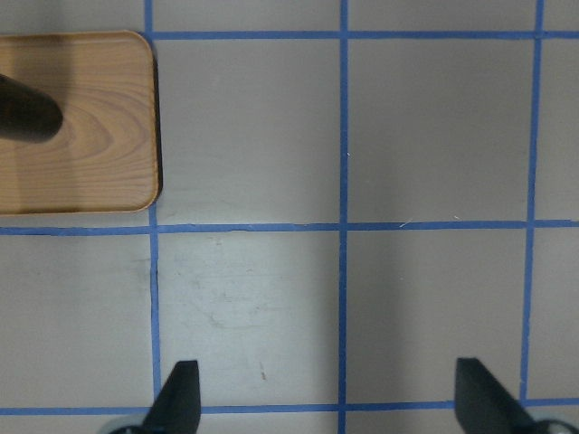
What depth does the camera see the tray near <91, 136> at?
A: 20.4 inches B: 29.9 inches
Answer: A
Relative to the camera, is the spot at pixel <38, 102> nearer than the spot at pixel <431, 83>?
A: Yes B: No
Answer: A
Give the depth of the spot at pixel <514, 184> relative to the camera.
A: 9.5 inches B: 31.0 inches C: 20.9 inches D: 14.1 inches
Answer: C
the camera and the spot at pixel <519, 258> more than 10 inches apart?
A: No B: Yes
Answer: B
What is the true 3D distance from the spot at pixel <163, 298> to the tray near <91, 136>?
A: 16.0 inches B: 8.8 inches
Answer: B
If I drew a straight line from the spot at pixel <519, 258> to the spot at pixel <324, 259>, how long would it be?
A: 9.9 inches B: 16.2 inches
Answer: A
